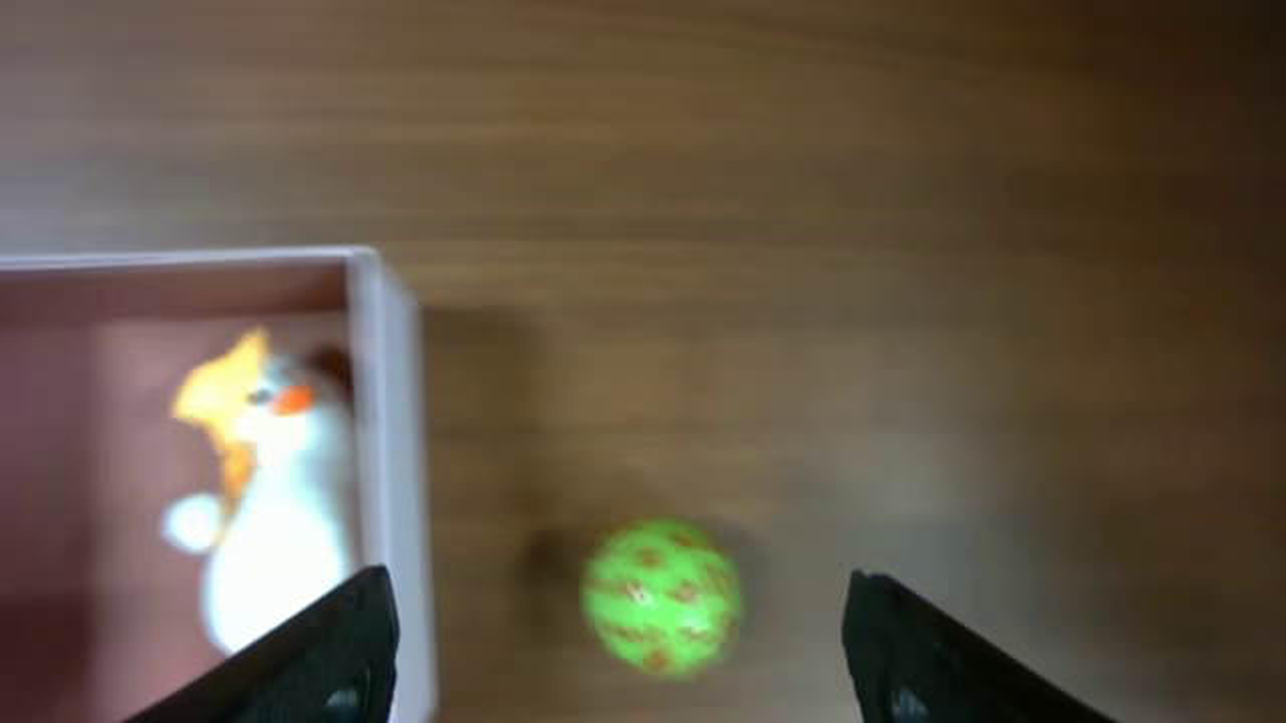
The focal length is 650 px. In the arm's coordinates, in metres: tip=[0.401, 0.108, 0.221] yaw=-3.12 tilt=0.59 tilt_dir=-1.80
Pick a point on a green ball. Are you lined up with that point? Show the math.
Green ball: pixel (664, 585)
Going straight down, the gripper lands at: (561, 495)
Offset right in the picture ≈ 0.038 m
Offset up in the picture ≈ -0.032 m
Picture right, in the arm's axes = (cos(yaw), sin(yaw)) = (cos(-3.12), sin(-3.12)) = (-1.000, -0.022)
Picture up, in the arm's axes = (-sin(yaw), cos(yaw)) = (0.022, -1.000)
Move = offset right × picture right + offset up × picture up = 0.038 × (-1.000, -0.022) + (-0.032) × (0.022, -1.000) = (-0.039, 0.031) m
Target = tip + move = (0.401, 0.108) + (-0.039, 0.031) = (0.362, 0.139) m
Length of the move = √((-0.039)² + 0.031²) = 0.050 m
Lined up (within 0.02 m)? 0.050 ≥ 0.02, so no
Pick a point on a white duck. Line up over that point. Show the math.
White duck: pixel (284, 555)
Going straight down, the gripper lands at: (561, 495)
Offset right in the picture ≈ -0.102 m
Offset up in the picture ≈ -0.017 m
Picture right, in the arm's axes = (cos(yaw), sin(yaw)) = (cos(-3.12), sin(-3.12)) = (-1.000, -0.022)
Picture up, in the arm's axes = (-sin(yaw), cos(yaw)) = (0.022, -1.000)
Move = offset right × picture right + offset up × picture up = -0.102 × (-1.000, -0.022) + (-0.017) × (0.022, -1.000) = (0.102, 0.019) m
Target = tip + move = (0.401, 0.108) + (0.102, 0.019) = (0.503, 0.127) m
Length of the move = √(0.102² + 0.019²) = 0.104 m
Lined up already (within 0.02 m)? 0.104 ≥ 0.02, so no
